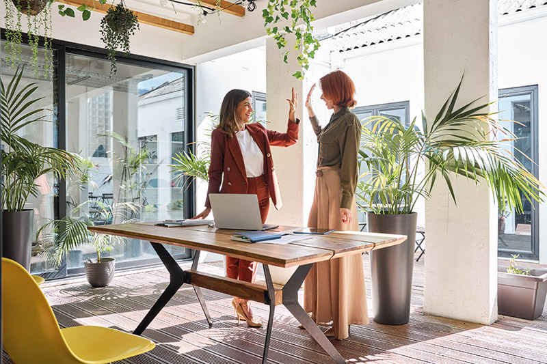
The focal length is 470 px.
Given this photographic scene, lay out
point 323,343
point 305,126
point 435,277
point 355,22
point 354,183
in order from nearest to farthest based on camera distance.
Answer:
point 323,343
point 354,183
point 435,277
point 305,126
point 355,22

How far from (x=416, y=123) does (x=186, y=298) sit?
409cm

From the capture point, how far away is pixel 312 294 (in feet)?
10.2

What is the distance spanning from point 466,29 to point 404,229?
1.49 metres

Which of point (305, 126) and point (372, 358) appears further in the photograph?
point (305, 126)

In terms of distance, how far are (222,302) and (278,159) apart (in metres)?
1.50

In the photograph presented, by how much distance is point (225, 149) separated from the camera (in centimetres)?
334

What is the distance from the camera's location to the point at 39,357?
1.49m

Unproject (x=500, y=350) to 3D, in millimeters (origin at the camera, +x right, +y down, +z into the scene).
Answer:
(1323, 986, 2744)

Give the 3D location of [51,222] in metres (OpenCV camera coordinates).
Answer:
(-2.17, 0.40, 4.59)

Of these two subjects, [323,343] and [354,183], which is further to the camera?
[354,183]

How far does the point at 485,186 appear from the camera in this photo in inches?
129

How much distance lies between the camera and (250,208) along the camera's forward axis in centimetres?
247

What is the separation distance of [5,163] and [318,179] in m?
2.47

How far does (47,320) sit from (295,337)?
1.89 meters

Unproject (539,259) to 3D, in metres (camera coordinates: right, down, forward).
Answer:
(3.15, 0.93, 5.58)

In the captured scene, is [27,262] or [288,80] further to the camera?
[288,80]

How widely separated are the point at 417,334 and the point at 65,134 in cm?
374

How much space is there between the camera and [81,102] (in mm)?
4863

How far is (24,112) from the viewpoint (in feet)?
14.7

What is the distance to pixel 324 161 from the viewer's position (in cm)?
308

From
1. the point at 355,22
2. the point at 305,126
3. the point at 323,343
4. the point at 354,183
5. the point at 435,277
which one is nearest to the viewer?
the point at 323,343

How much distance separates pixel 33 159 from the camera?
3.75 metres
